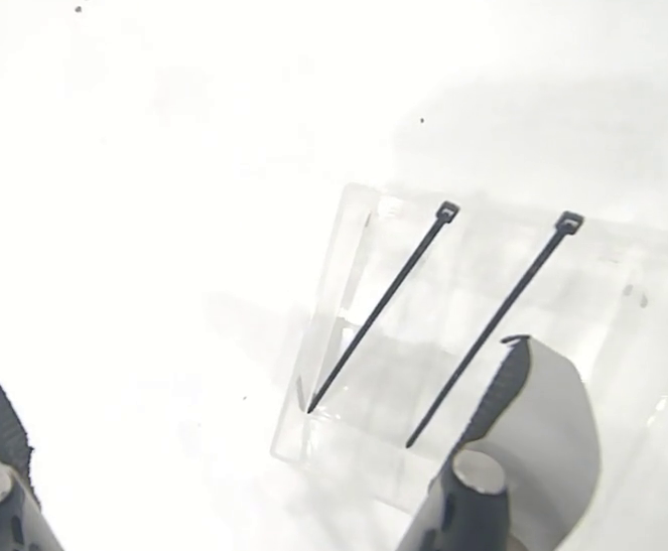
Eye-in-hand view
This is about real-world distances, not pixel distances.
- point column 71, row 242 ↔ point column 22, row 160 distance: 5 cm
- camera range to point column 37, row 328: 21 cm
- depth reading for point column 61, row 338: 21 cm
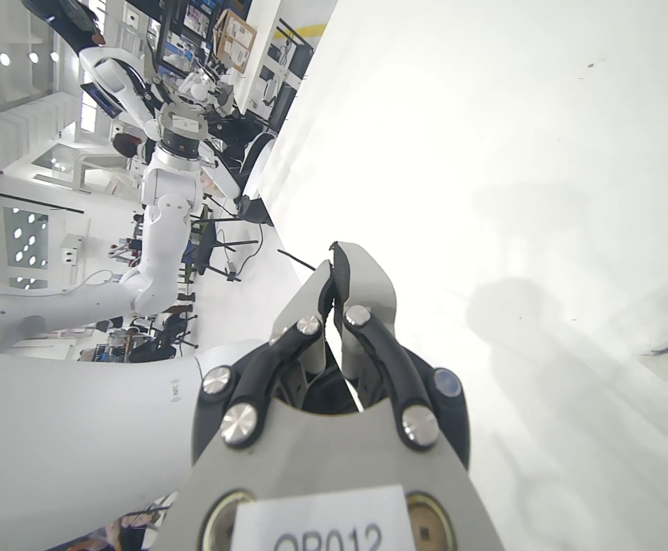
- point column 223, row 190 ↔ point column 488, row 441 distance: 202 cm
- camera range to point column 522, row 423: 16 cm
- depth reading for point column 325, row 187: 41 cm
